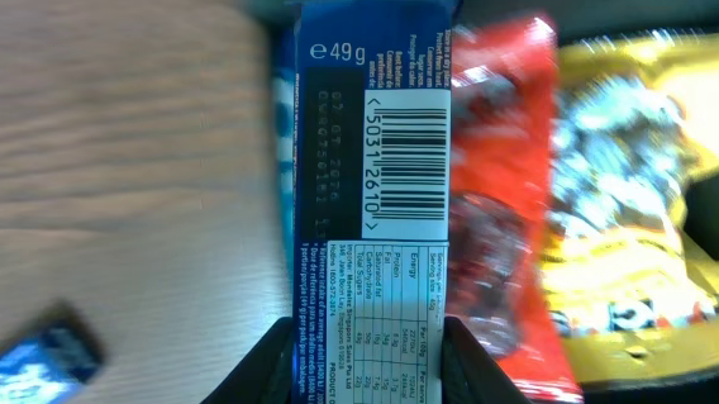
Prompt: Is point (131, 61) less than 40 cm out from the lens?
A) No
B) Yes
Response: B)

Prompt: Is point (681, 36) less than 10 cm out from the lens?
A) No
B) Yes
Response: A)

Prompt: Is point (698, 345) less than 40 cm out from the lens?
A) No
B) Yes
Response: B)

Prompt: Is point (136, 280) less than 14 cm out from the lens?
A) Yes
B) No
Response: B)

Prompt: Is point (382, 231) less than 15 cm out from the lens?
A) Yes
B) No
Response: A)

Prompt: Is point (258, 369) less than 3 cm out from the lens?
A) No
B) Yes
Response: A)

